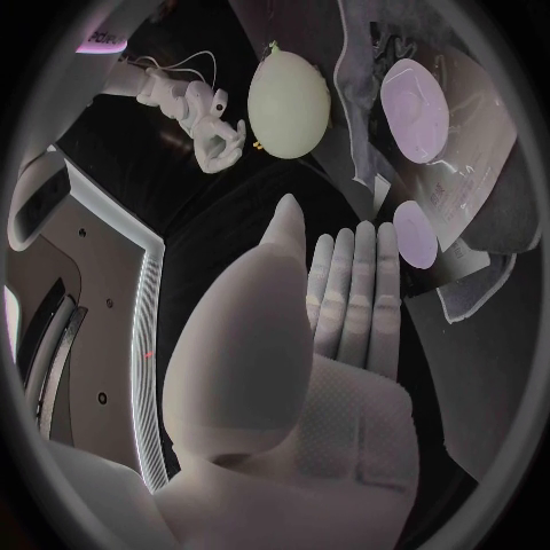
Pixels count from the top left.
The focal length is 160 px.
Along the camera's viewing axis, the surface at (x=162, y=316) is 1.127 metres out.
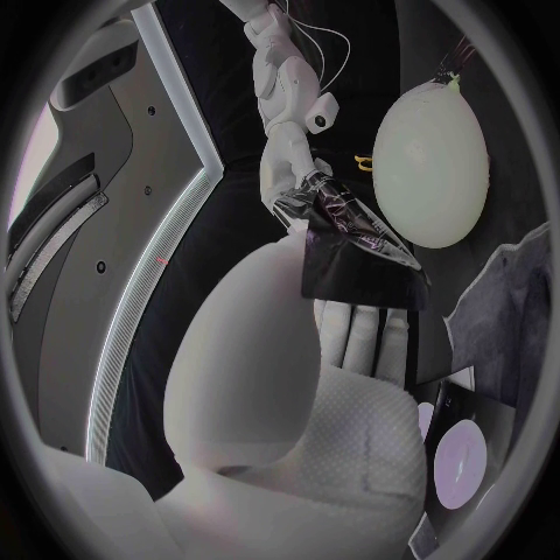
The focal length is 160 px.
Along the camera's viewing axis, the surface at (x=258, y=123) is 1.058 metres out.
